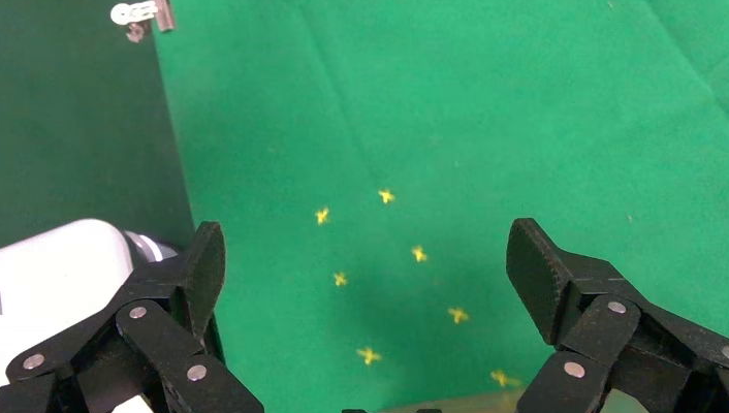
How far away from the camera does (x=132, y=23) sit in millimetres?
465

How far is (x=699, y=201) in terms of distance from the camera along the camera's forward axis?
1.258ft

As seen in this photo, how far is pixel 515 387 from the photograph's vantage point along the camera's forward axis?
14.00 inches

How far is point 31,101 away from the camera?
721mm

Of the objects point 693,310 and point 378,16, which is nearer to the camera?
point 693,310

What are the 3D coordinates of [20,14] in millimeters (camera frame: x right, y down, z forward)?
(-616, -343, 764)

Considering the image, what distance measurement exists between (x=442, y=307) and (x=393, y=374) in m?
0.07

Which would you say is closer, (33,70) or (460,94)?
(460,94)

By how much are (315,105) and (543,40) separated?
0.22 meters

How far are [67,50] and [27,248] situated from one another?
0.34 meters

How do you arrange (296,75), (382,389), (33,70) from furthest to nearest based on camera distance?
(33,70) > (296,75) > (382,389)

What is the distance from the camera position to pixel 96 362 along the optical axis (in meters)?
0.09

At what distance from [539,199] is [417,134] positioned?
119 millimetres

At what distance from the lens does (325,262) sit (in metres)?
0.39

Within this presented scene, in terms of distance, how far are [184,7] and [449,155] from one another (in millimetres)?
320

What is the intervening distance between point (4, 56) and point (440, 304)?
85.9cm

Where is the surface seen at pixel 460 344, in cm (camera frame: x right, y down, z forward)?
(7.6, 11.1, 36.6)

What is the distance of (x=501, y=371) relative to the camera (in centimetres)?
35.9

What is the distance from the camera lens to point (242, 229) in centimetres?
40.0

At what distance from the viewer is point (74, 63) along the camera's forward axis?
0.73 meters

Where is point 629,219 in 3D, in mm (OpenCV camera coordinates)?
(218, 11, 383)

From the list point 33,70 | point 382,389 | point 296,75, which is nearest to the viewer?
point 382,389
